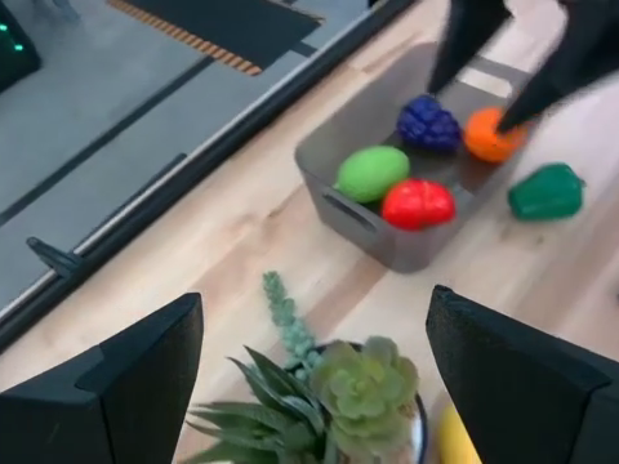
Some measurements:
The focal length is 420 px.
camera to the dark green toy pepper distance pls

approximately 34.0 centimetres

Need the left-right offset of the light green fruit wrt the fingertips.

right: 8.1 centimetres

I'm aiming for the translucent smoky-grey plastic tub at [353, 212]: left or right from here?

right

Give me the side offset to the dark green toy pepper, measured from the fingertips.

right: 21.2 centimetres

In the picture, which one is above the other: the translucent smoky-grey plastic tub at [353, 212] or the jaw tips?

the translucent smoky-grey plastic tub at [353, 212]

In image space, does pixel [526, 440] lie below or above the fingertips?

below

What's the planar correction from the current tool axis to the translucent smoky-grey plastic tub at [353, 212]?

right: 5.6 centimetres, then down: 4.5 centimetres

